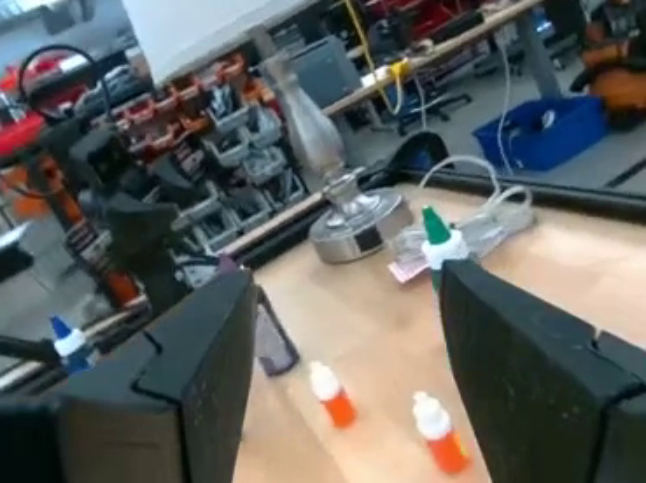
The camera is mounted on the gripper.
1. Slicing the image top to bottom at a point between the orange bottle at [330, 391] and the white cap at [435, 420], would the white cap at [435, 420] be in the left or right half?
right
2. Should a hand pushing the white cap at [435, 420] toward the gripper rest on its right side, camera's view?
yes
